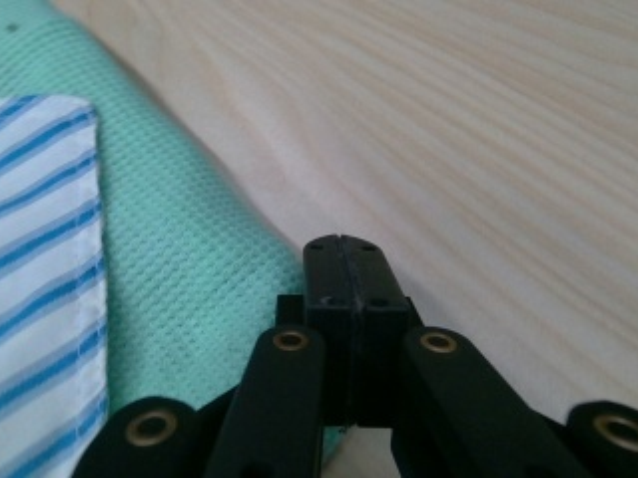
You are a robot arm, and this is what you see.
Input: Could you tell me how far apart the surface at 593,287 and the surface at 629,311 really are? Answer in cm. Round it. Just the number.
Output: 1
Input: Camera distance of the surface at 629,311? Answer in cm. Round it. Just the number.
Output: 12
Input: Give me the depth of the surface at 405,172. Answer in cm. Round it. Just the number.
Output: 14
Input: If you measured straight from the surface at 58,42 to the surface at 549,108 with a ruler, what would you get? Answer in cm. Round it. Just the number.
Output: 17
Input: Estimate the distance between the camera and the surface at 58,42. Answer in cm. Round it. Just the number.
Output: 14
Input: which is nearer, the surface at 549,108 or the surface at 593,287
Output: surface at 593,287
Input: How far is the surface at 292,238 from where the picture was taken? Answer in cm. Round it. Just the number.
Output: 13
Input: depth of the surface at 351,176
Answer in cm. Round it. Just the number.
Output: 14
